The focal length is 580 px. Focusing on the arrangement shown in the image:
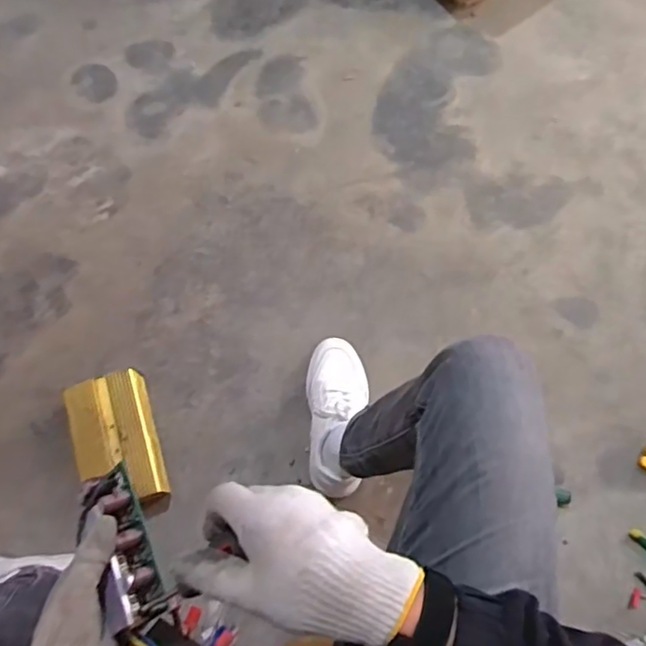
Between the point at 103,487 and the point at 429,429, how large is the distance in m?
0.319

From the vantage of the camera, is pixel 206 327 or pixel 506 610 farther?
pixel 206 327

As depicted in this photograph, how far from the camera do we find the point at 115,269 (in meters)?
1.099

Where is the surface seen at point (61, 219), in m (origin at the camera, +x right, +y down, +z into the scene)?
(-0.511, -0.203, 1.140)

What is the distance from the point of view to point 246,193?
1140 millimetres

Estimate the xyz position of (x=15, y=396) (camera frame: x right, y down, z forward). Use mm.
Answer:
(-528, 127, 1001)

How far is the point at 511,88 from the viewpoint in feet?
4.031

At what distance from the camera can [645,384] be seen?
1.016m

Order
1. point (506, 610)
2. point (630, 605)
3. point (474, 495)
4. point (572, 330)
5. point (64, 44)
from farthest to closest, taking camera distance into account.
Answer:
point (64, 44) → point (572, 330) → point (630, 605) → point (474, 495) → point (506, 610)

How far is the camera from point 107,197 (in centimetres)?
115.5

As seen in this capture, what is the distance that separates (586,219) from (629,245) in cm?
9.4

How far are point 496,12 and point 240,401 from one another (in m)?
1.015

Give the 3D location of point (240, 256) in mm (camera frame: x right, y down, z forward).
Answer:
(-154, -123, 1086)

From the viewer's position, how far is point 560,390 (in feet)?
3.256

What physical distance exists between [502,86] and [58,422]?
109.0 centimetres

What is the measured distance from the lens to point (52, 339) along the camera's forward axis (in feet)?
3.400

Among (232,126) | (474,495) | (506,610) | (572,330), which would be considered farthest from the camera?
(232,126)

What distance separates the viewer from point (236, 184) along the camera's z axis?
1.152m

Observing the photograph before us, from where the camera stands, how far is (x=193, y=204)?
1137 mm

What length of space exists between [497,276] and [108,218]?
29.51 inches

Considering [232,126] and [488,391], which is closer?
[488,391]

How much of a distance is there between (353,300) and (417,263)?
0.142m

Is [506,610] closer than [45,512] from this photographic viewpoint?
Yes
